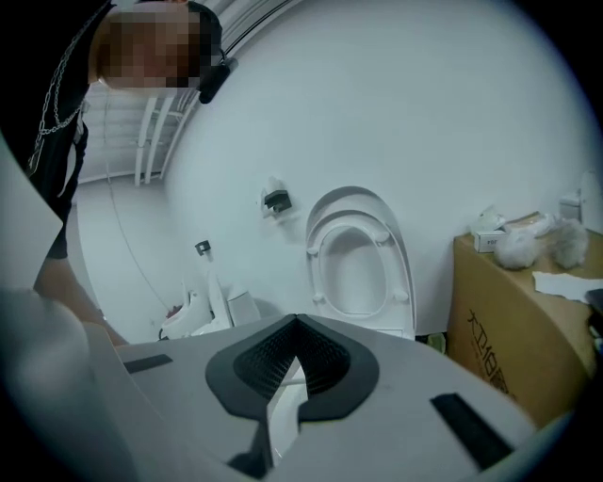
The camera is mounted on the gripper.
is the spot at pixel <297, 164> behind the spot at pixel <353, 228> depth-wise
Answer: Yes
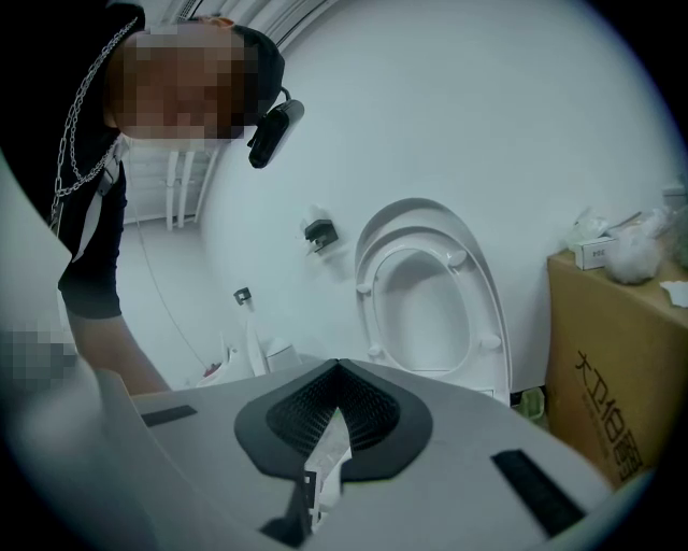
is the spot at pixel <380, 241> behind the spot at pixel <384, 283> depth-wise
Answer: No
